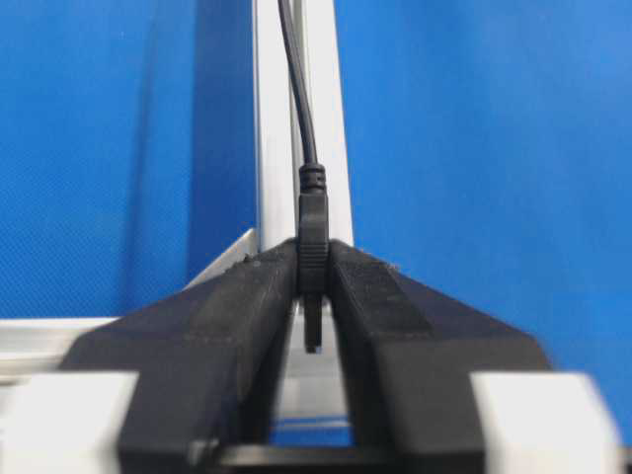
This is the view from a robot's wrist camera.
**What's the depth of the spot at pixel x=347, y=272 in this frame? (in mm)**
117

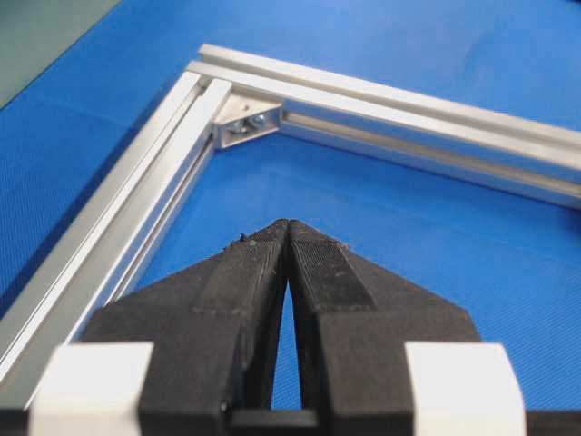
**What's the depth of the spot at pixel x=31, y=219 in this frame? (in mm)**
281

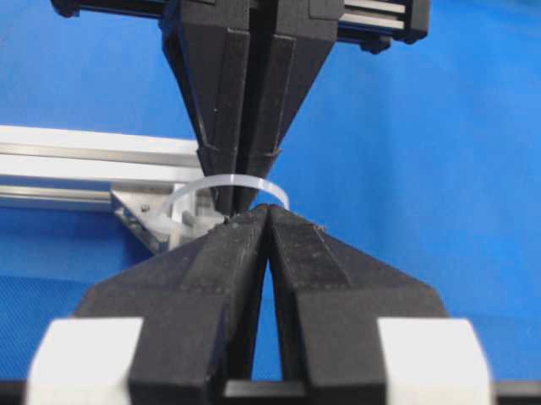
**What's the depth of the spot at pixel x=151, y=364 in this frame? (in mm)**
62

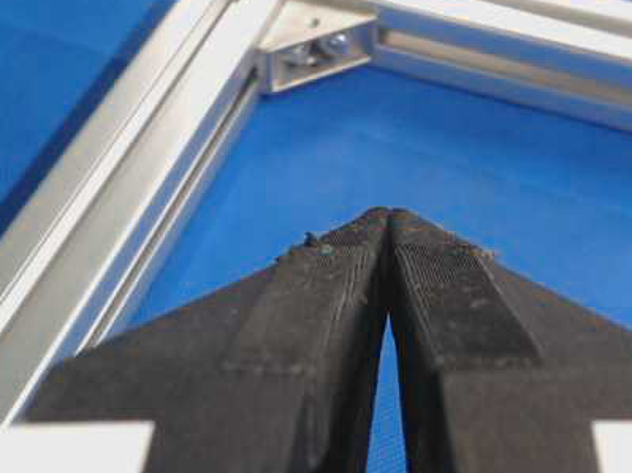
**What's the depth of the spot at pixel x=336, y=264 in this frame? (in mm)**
116

